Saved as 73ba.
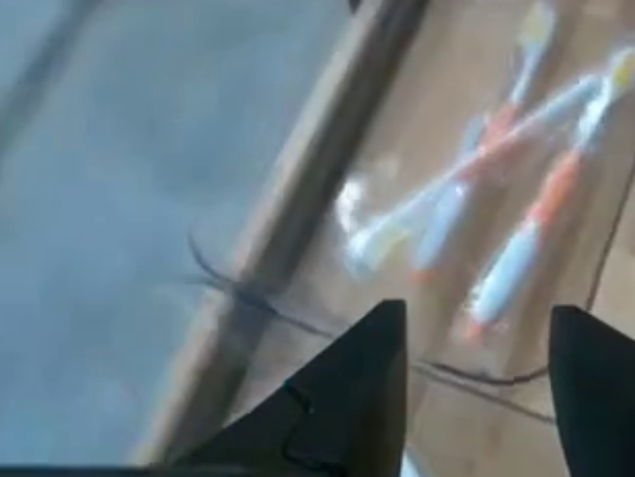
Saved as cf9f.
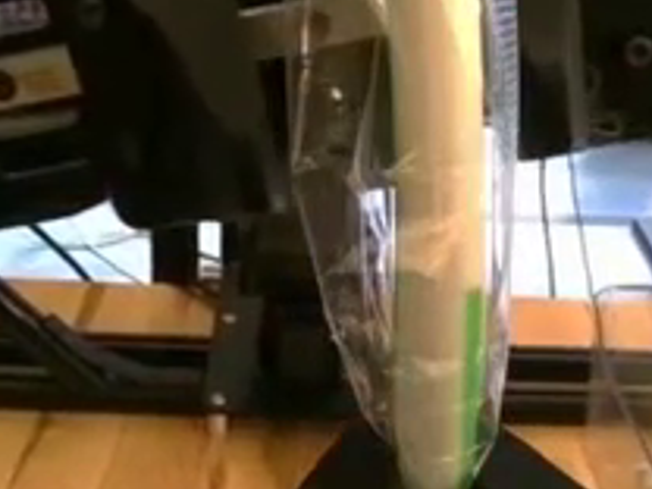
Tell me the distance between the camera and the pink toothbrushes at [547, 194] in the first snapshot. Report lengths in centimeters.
34.3 centimetres
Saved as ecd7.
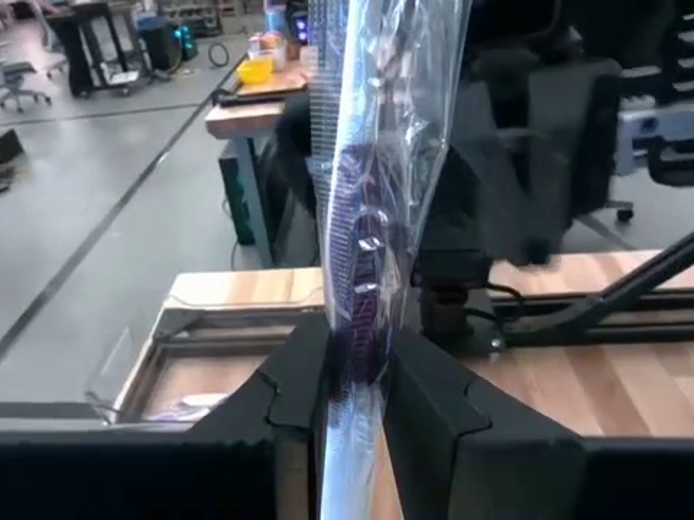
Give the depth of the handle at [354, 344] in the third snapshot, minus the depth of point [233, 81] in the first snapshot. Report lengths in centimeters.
-149.6 centimetres
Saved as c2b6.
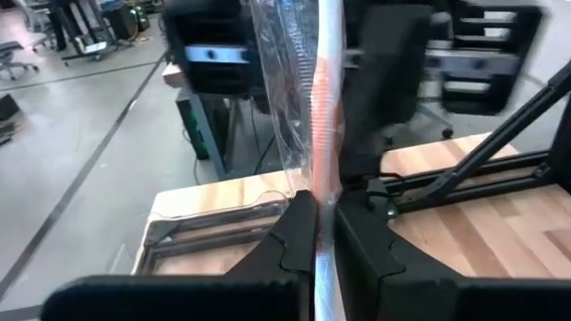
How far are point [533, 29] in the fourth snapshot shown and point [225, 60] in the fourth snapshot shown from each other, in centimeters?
15.6 centimetres
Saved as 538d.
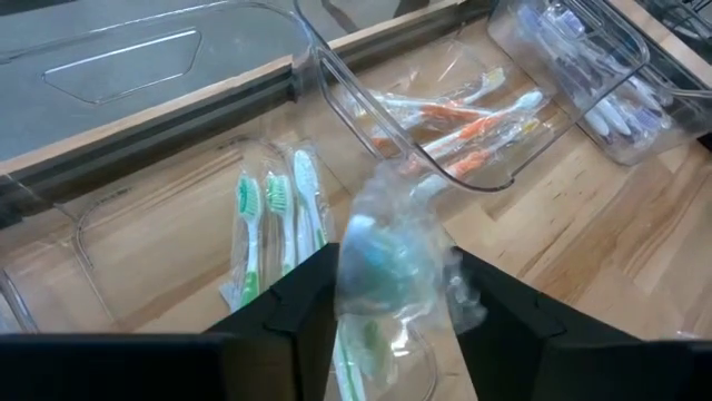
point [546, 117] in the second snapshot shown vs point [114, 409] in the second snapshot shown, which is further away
point [114, 409] in the second snapshot shown
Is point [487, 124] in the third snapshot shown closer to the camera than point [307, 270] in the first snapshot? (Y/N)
Y
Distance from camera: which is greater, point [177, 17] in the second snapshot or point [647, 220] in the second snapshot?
point [647, 220] in the second snapshot
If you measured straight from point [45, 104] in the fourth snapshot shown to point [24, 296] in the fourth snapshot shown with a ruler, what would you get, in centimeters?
289.3 centimetres
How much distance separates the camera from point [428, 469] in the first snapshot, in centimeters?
31.9 centimetres
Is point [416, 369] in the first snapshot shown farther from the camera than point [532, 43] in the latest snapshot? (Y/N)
N
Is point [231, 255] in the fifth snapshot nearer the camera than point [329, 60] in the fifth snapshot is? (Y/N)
N
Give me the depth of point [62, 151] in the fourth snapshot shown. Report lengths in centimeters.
281.3 centimetres
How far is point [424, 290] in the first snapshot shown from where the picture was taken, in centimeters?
35.0 centimetres
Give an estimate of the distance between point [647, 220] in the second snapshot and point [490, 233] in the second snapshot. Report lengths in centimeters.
319.6 centimetres
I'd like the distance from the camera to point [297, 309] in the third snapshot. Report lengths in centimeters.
63.8 centimetres
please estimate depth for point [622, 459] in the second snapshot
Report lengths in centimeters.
65.3 centimetres
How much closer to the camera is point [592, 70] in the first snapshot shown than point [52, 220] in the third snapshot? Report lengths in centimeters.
249.1 centimetres
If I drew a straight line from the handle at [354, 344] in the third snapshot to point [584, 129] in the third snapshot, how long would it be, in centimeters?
12.9 centimetres
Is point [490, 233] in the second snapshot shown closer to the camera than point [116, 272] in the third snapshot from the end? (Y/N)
Y
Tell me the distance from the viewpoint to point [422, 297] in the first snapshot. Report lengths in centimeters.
35.0 centimetres
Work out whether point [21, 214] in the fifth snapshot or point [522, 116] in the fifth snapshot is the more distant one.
point [522, 116] in the fifth snapshot
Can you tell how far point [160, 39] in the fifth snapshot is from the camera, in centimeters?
29.0 centimetres
